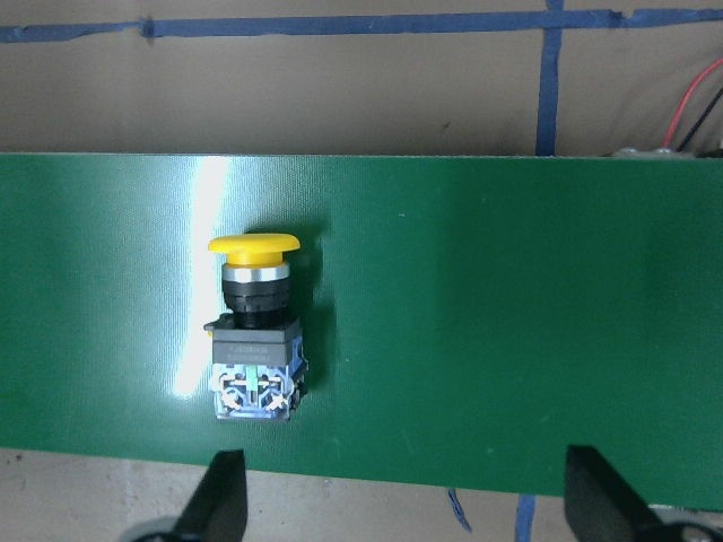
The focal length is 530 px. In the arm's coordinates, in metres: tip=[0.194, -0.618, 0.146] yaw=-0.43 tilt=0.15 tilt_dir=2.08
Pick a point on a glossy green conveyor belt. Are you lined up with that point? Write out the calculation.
Glossy green conveyor belt: at (503, 311)
Going straight down, the gripper lands at: (412, 391)
Gap right in the image ≈ 0.041 m
Gap up in the image ≈ 0.038 m
Image right, in the arm's axes = (cos(yaw), sin(yaw)) = (cos(-0.43), sin(-0.43)) = (0.909, -0.417)
Image up, in the arm's axes = (-sin(yaw), cos(yaw)) = (0.417, 0.909)
Move = gap right * image right + gap up * image up = 0.041 * (0.909, -0.417) + 0.038 * (0.417, 0.909) = (0.053, 0.017) m
Goal = tip + move = (0.194, -0.618) + (0.053, 0.017) = (0.247, -0.601) m
Distance to move = sqrt(0.053^2 + 0.017^2) = 0.056 m
Lined up (within 0.02 m)? 0.056 >= 0.02, so no
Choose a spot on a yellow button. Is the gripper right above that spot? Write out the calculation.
Yellow button: at (250, 248)
Going straight down, the gripper lands at: (412, 391)
Gap right in the image ≈ -0.066 m
Gap up in the image ≈ 0.068 m
Image right, in the arm's axes = (cos(yaw), sin(yaw)) = (cos(-0.43), sin(-0.43)) = (0.909, -0.417)
Image up, in the arm's axes = (-sin(yaw), cos(yaw)) = (0.417, 0.909)
Move = gap right * image right + gap up * image up = -0.066 * (0.909, -0.417) + 0.068 * (0.417, 0.909) = (-0.032, 0.089) m
Goal = tip + move = (0.194, -0.618) + (-0.032, 0.089) = (0.162, -0.529) m
Distance to move = sqrt((-0.032)^2 + 0.089^2) = 0.095 m
Lined up (within 0.02 m)? 0.095 >= 0.02, so no
